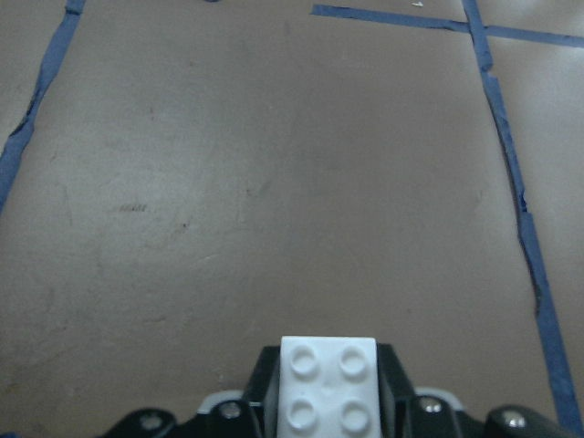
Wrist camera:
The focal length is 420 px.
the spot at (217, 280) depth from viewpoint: 17 cm
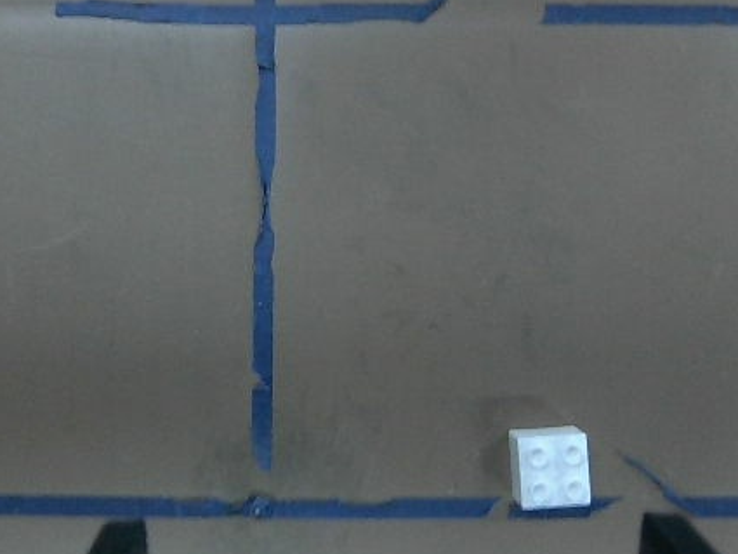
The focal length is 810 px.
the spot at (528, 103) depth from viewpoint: 39 cm
